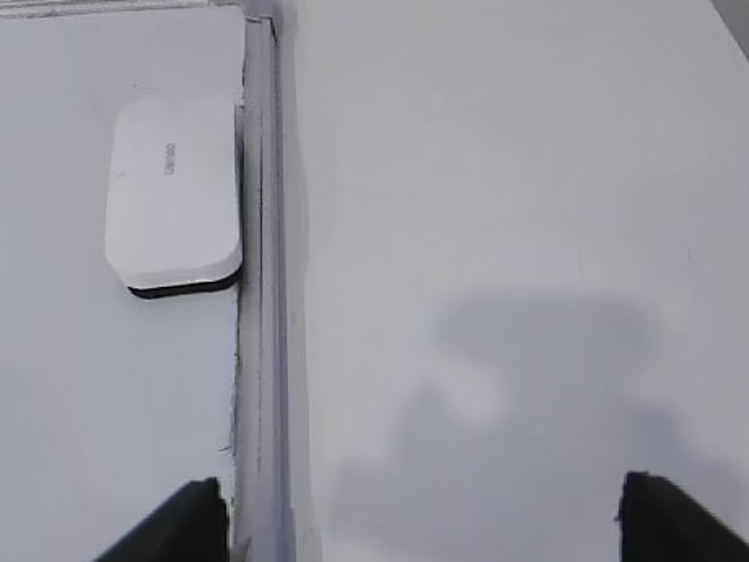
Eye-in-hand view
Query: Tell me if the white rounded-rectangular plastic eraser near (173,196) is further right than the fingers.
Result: no
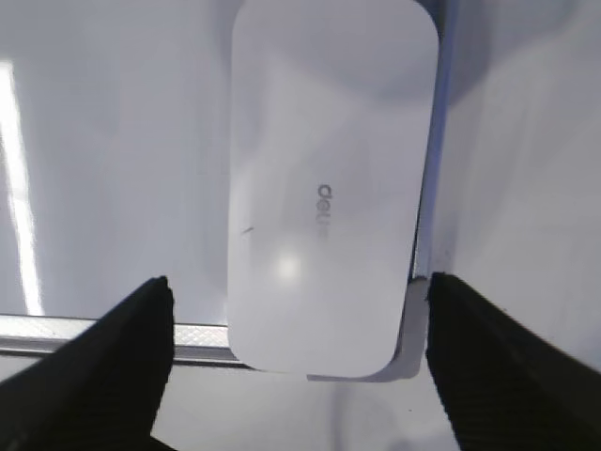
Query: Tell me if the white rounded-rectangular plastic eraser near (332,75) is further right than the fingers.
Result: yes
